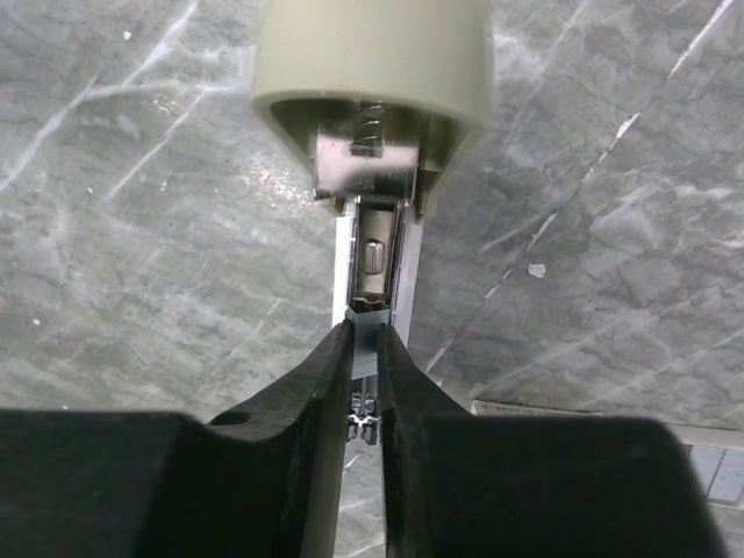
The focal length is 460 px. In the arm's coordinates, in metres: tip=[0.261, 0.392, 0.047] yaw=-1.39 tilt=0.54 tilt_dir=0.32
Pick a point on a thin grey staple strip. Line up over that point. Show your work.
Thin grey staple strip: pixel (366, 352)
Going straight down, the gripper lands at: (364, 333)
Offset right in the image ≈ 0.001 m
Offset up in the image ≈ -0.006 m
Image right, in the arm's axes = (cos(yaw), sin(yaw)) = (cos(-1.39), sin(-1.39)) = (0.180, -0.984)
Image up, in the arm's axes = (-sin(yaw), cos(yaw)) = (0.984, 0.180)
Move = offset right × image right + offset up × image up = 0.001 × (0.180, -0.984) + (-0.006) × (0.984, 0.180) = (-0.006, -0.002) m
New position = tip + move = (0.261, 0.392) + (-0.006, -0.002) = (0.255, 0.390) m
Distance to move = √((-0.006)² + (-0.002)²) = 0.006 m
Lined up already (within 0.02 m)? 0.006 < 0.02, so yes
